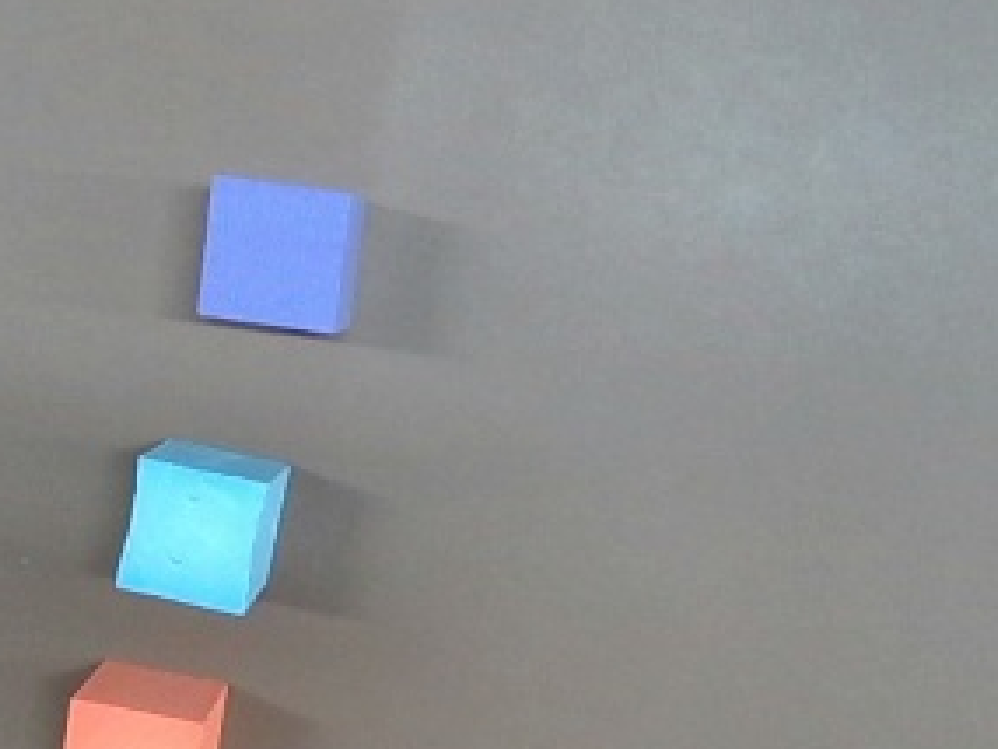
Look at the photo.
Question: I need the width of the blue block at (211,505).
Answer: 0.063 meters

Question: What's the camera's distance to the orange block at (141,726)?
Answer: 0.611 meters

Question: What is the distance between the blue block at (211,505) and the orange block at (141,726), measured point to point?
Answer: 0.107 meters

